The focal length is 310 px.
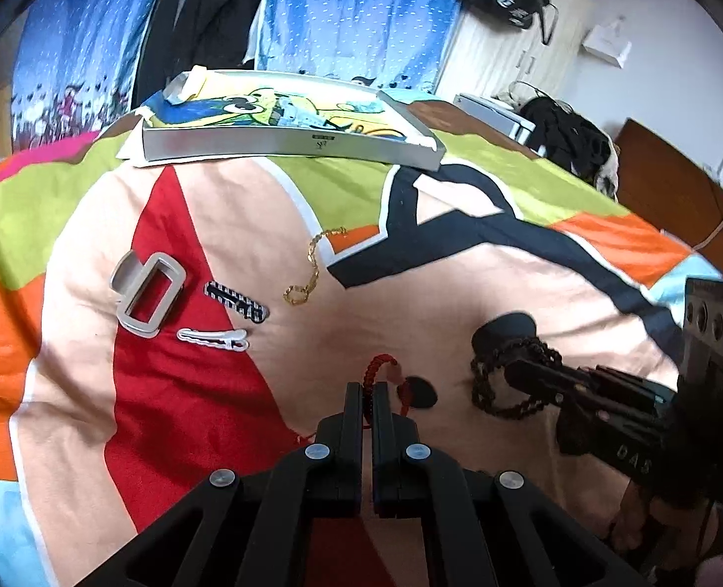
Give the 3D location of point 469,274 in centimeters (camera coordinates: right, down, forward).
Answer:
(11.7, -2.2, 31.5)

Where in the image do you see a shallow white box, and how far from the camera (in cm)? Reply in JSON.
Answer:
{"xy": [292, 145], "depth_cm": 27.8}

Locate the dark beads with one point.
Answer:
[506, 385]

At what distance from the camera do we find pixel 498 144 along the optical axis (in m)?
0.537

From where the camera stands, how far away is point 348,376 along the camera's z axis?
0.684 feet

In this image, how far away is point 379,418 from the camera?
92mm

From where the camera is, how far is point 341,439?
8.3 cm

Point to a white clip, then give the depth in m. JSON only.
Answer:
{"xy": [213, 338], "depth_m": 0.207}

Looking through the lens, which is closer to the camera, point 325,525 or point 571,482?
point 325,525

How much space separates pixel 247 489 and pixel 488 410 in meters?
0.183

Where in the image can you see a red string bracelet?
[379,370]

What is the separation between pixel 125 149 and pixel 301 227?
222 millimetres

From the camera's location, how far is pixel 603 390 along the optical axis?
0.143 m

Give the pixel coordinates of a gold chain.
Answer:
(312,269)

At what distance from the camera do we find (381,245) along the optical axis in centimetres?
29.5

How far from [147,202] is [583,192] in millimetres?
751

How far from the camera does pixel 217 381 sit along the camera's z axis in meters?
0.182

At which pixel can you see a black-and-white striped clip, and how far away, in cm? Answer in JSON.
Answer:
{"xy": [236, 301], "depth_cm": 23.0}

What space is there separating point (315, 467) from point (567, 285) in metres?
0.378

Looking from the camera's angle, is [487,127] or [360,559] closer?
[360,559]

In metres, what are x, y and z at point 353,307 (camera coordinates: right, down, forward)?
(-0.007, 0.012, 0.259)

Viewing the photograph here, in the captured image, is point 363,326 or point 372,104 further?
point 372,104

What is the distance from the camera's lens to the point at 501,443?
0.176 m
